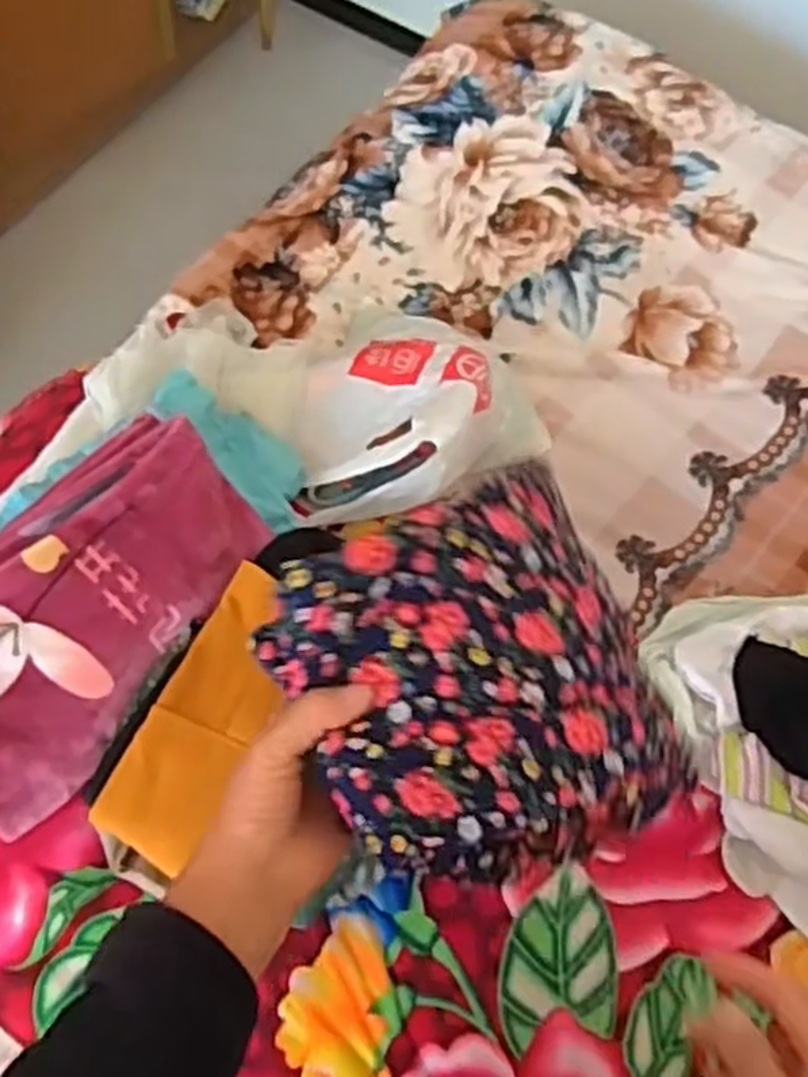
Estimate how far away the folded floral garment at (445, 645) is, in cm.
50.2
